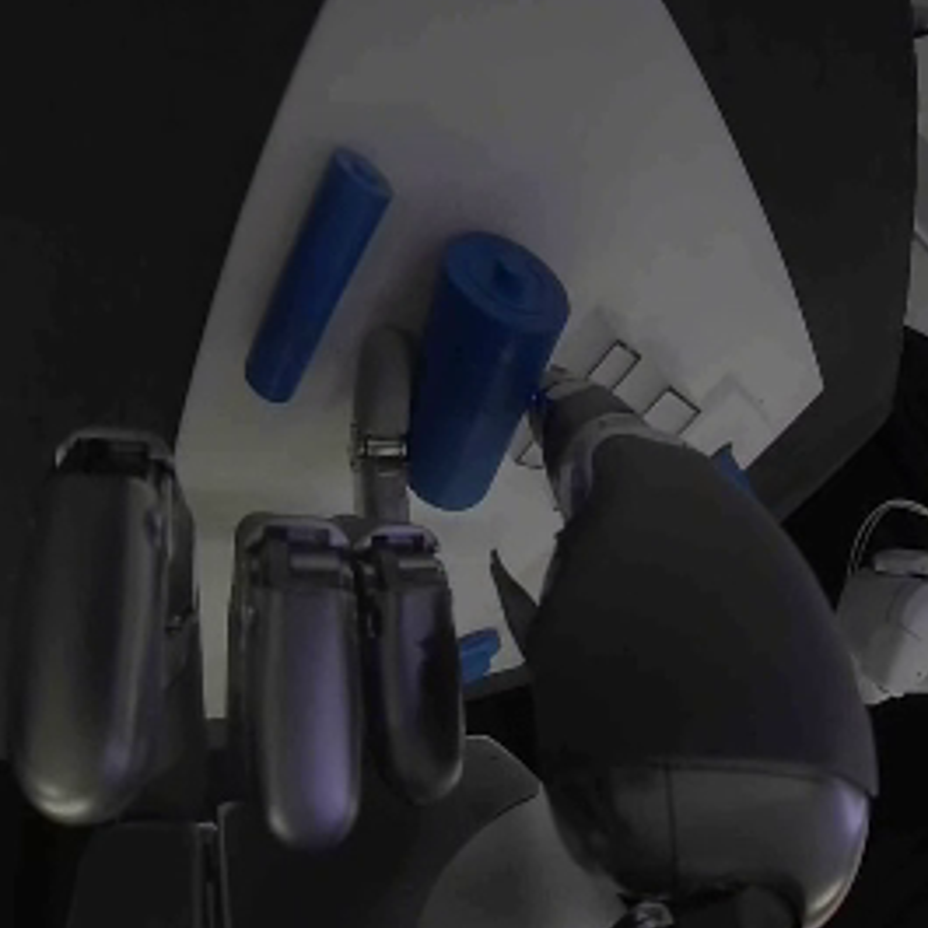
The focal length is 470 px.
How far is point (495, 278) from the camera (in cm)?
10.4
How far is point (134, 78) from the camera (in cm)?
6.5
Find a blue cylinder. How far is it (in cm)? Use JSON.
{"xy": [495, 320], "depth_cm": 9.8}
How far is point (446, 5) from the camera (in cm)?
7.6
